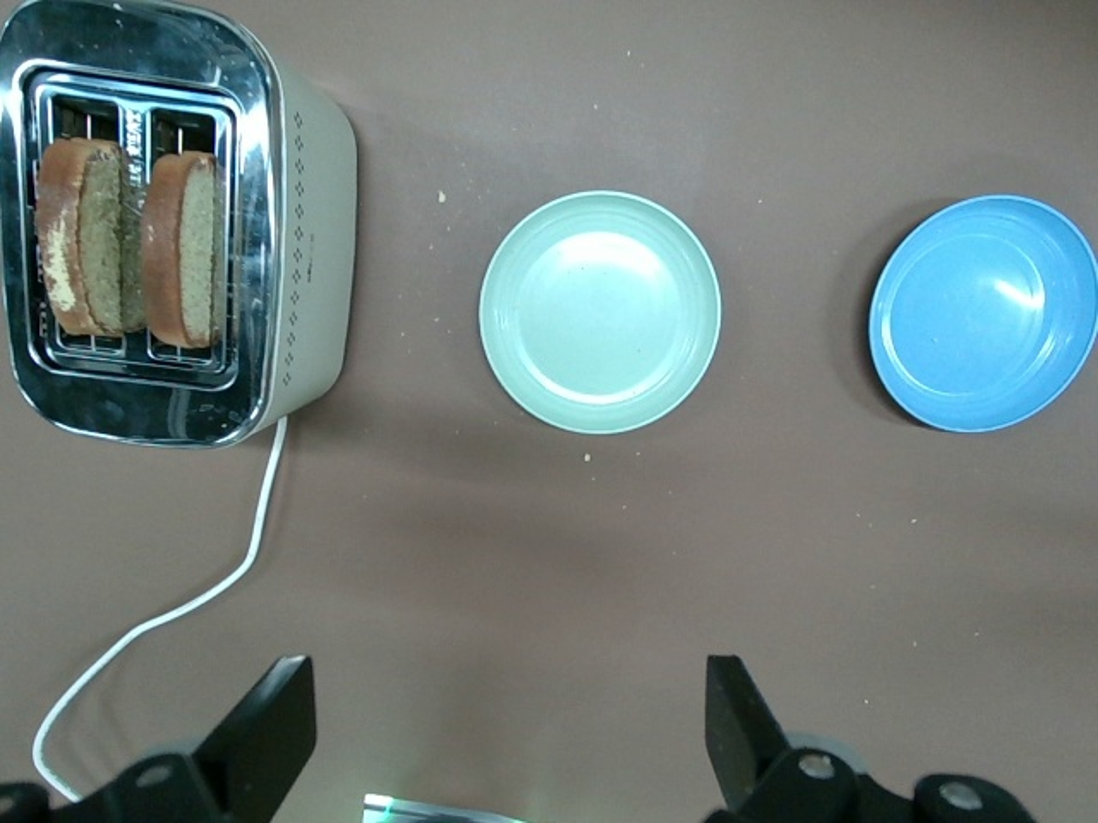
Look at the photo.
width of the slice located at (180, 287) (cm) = 3.7
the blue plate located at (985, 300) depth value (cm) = 56.7
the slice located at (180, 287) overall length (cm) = 9.9
